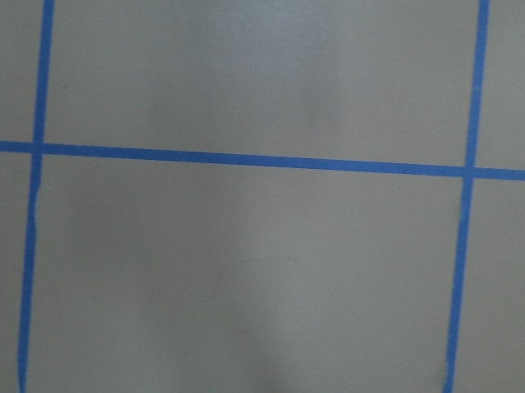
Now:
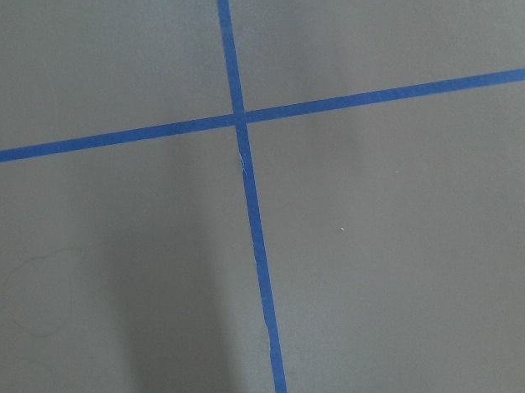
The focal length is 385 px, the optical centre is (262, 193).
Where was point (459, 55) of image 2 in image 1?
out of view
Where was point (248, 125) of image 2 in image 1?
[475, 180]
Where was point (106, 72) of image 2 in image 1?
[358, 102]
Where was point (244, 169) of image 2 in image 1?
[461, 219]
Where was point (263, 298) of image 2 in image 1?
[450, 337]
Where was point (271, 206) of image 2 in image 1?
[476, 258]
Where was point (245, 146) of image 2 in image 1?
[467, 198]
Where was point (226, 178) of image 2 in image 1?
[443, 224]
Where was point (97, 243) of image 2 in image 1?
[313, 256]
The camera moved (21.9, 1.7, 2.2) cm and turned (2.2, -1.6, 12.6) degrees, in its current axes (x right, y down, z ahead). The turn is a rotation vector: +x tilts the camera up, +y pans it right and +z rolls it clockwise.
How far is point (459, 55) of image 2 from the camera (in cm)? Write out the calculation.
Same point in image 1: out of view, so can't triangulate
Depth ≈ 33.9 cm
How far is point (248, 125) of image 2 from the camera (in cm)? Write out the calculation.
Same point in image 1: (475, 180)
Lens distortion: small
Without the rotation = (475, 180) rotated by (-2.2, 1.6, -12.6) degrees = (482, 147)
Shift in x = 482 - 248 = 234 px
Pixels from centre = 482 - 262 = 220 px
Depth = (focal length × move right - pixels from centre × move ahead) / shift = (385 × 21.9 - 220 × 2.2) / 234 = (8431.5 - 484) / 234 = 7947.5 / 234 = 34.0 cm
